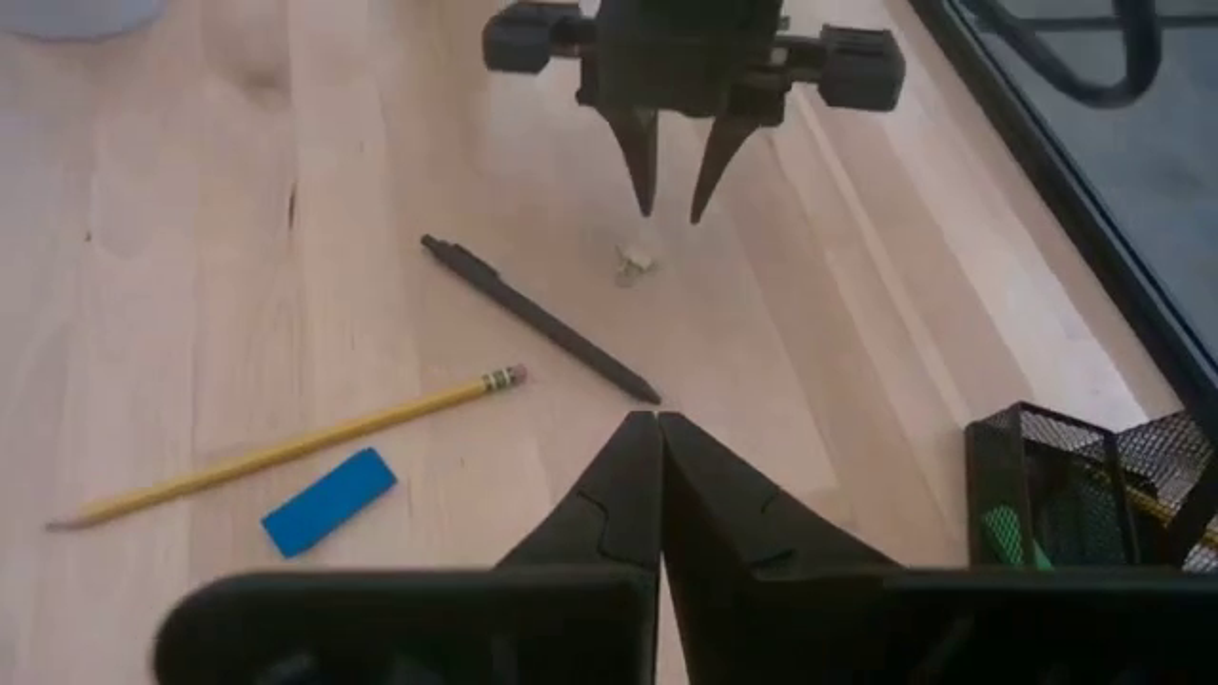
> What would you say the width of the blue block is in mm? Reply in plain English.
roughly 20 mm
> Let me know the depth of the yellow pencil seen at (509, 377). (Unit: mm) Reply in plain English.
Depth: 291 mm.
> depth of the slim black pen
(Unit: mm) Reply in plain English.
Around 314 mm.
